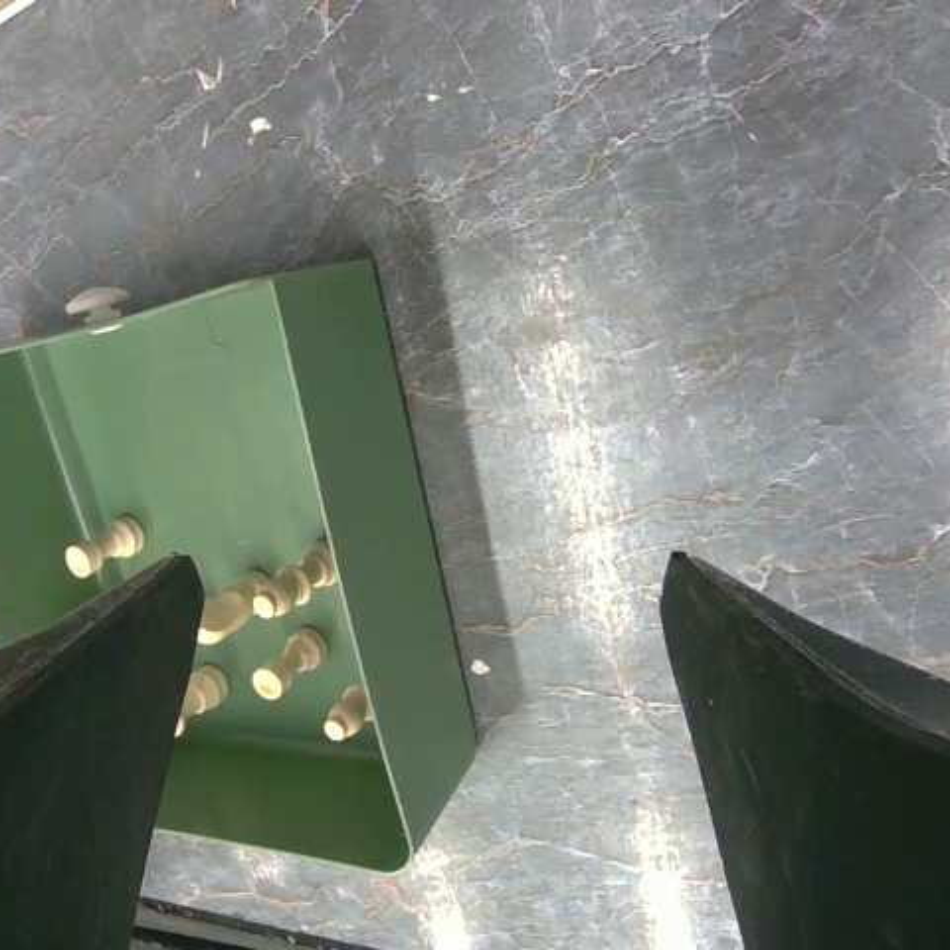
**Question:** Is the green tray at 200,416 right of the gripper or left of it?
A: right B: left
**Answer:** B

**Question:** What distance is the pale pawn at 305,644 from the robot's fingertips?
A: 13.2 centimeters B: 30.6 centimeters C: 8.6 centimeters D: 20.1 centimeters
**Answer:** D

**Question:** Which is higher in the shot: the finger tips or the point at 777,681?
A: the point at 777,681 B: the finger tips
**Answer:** B

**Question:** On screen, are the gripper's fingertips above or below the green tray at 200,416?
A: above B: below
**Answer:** B

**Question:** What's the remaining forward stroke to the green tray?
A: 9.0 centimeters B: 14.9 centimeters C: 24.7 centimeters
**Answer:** B

